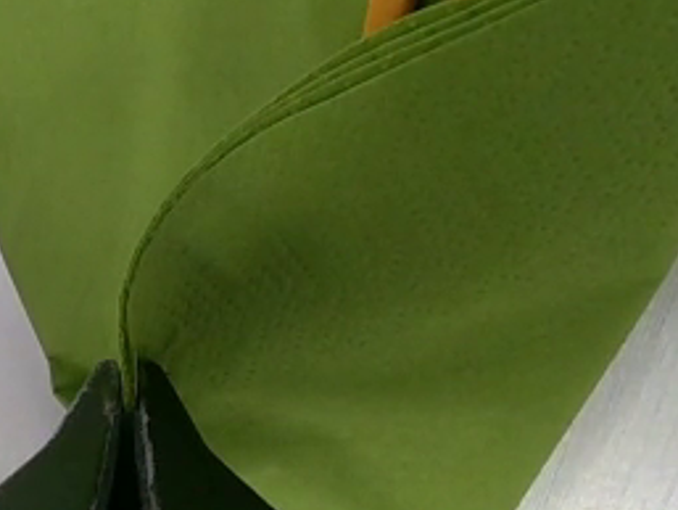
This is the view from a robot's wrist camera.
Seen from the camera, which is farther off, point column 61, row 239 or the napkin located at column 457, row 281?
That's point column 61, row 239.
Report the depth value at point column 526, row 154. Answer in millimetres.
About 139 mm.
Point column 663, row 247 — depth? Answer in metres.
0.149 m from the camera.
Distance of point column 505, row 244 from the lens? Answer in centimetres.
14.6 cm or so.
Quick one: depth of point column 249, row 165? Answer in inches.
Depth: 5.6 in.
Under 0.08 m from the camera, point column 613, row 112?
No
